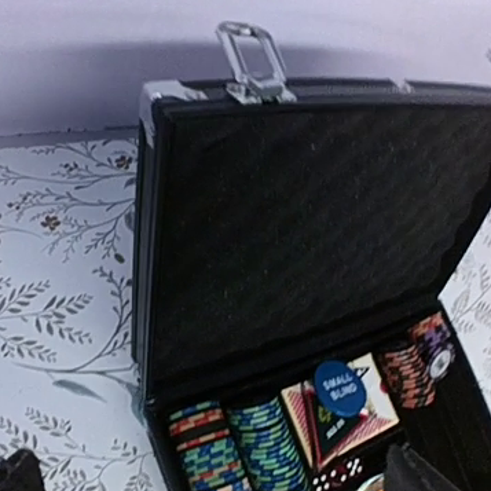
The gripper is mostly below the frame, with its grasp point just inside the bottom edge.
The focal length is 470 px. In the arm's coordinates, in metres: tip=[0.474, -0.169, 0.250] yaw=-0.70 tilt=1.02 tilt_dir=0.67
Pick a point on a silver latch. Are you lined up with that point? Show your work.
Silver latch: at (249, 88)
Going straight down, the gripper lands at: (109, 486)
Offset right in the picture ≈ 0.019 m
Offset up in the picture ≈ 0.140 m
Picture right, in the arm's axes = (cos(yaw), sin(yaw)) = (cos(-0.70), sin(-0.70)) = (0.765, -0.644)
Picture up, in the arm's axes = (-sin(yaw), cos(yaw)) = (0.644, 0.765)
Move = offset right · picture right + offset up · picture up = 0.019 · (0.765, -0.644) + 0.140 · (0.644, 0.765) = (0.105, 0.095) m
Target = tip + move = (0.474, -0.169) + (0.105, 0.095) = (0.579, -0.074) m
Length of the move = √(0.105² + 0.095²) = 0.142 m
Lined up (within 0.02 m)? 0.142 ≥ 0.02, so no
